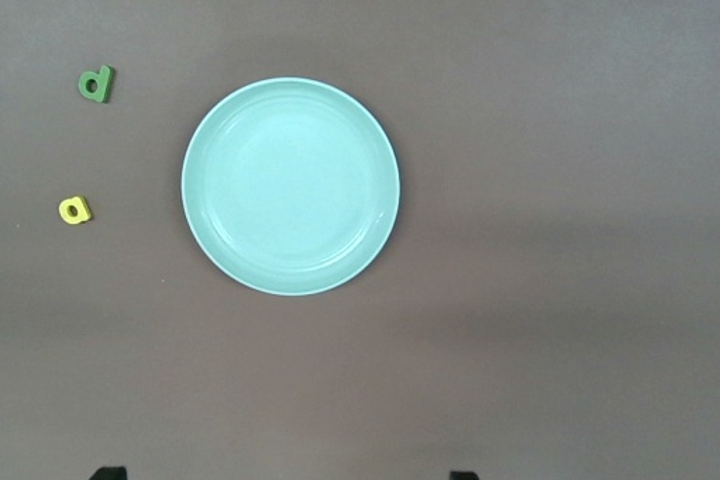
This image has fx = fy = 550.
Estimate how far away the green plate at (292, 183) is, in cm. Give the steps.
Physical span ≈ 19.7 cm
Edge pixels: (182, 186), (399, 186)
Span in the image = 399 - 182 = 217 px
Depth = focal length * physical span / span in the image = 550 * 19.7 / 217 = 49.9 cm
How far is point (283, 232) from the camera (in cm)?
53.1
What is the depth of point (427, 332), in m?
0.571
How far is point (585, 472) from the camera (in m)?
0.631
